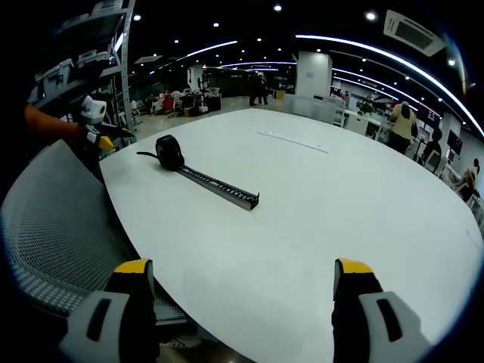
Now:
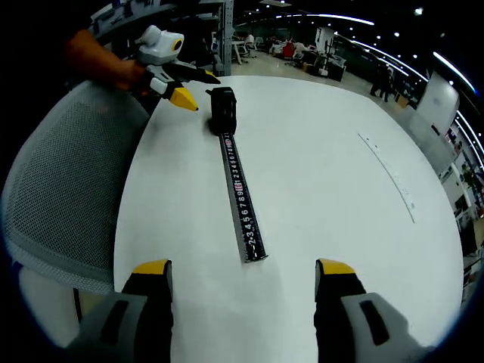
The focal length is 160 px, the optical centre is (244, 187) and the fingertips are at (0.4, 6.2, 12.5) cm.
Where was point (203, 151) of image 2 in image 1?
[171, 183]
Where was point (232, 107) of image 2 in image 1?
[177, 148]
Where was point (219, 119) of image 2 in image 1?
[169, 159]
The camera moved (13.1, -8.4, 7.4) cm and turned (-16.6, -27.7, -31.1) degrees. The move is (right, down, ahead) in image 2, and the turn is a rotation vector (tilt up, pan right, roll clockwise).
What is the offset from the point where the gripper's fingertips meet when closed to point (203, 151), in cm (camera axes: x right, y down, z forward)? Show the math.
In image 1: (171, 183)
Lens distortion: small
With the camera's turn undone = (171, 183) rotated by (16.6, 27.7, 31.1) degrees = (273, 122)
Shift in x = 273 - 203 = 70 px
Pixels from centre = 273 - 244 = 29 px
Depth = (focal length * move right - pixels from centre * move ahead) / shift = (160 * 13.1 - 29 * 7.4) / 70 = (2096 - 214.6) / 70 = 1881.4 / 70 = 26.9 cm
Right of the camera ~ -7.2 cm
Down from the camera ~ -6.3 cm
From the fingertips = (right, down, depth) - fingertips = (-7.2, -6.3, 26.9) - (0.4, 6.2, 12.5) = (-7.6, -12.5, 14.4) cm
Between the fingers? no
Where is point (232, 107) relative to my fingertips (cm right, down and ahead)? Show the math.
In image 1: (177, 148)
Lens distortion: small
With the camera's turn undone = (177, 148) rotated by (16.6, 27.7, 31.1) degrees = (297, 87)
Shift in x = 297 - 232 = 65 px
Pixels from centre = 297 - 244 = 53 px
Depth = (focal length * move right - pixels from centre * move ahead) / shift = (160 * 13.1 - 53 * 7.4) / 65 = (2096 - 392.2) / 65 = 1703.8 / 65 = 26.2 cm
Right of the camera ~ -2.2 cm
Down from the camera ~ -14.3 cm
From the fingertips = (right, down, depth) - fingertips = (-2.2, -14.3, 26.2) - (0.4, 6.2, 12.5) = (-2.6, -20.5, 13.7) cm
Between the fingers? no
